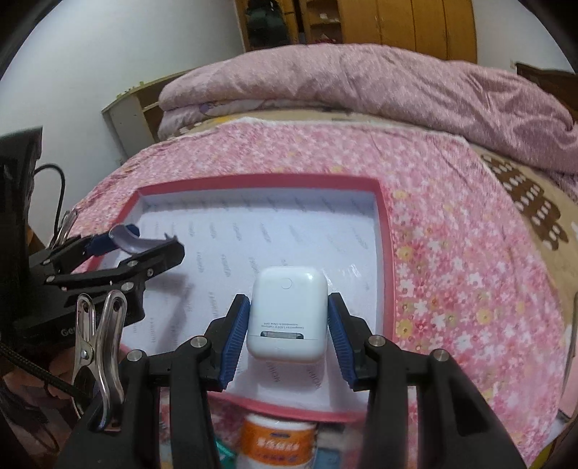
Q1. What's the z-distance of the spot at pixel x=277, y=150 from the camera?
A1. 317 millimeters

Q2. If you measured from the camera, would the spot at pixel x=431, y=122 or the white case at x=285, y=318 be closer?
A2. the white case at x=285, y=318

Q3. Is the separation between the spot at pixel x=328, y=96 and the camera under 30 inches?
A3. yep

